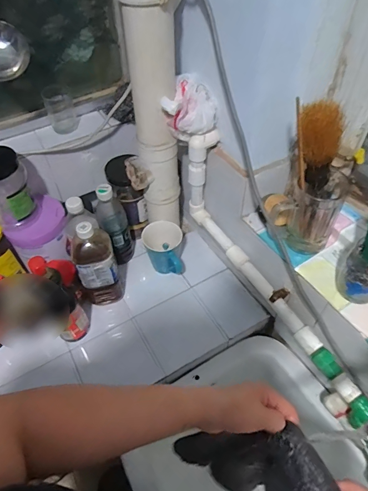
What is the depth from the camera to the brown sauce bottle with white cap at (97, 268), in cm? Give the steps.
Opposite edges: (84, 221), (106, 304)
Actual span parallel to the image plane: about 18.2 cm
Apparent span = sqrt((106 - 84)^2 + (304 - 221)^2) = 86 px
Focal length: about 350 px
Depth = focal length * actual span / apparent span = 350 * 18.2 / 86 = 74.1 cm
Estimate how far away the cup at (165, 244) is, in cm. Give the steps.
Opposite edges: (163, 220), (163, 274)
Actual span parallel to the image plane: about 12.0 cm
Apparent span = 274 - 220 = 54 px
Depth = focal length * actual span / apparent span = 350 * 12.0 / 54 = 77.8 cm
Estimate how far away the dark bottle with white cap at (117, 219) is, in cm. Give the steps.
Opposite edges: (97, 187), (130, 259)
Actual span parallel to the image plane: about 18.0 cm
Apparent span = sqrt((130 - 97)^2 + (259 - 187)^2) = 79 px
Depth = focal length * actual span / apparent span = 350 * 18.0 / 79 = 79.7 cm
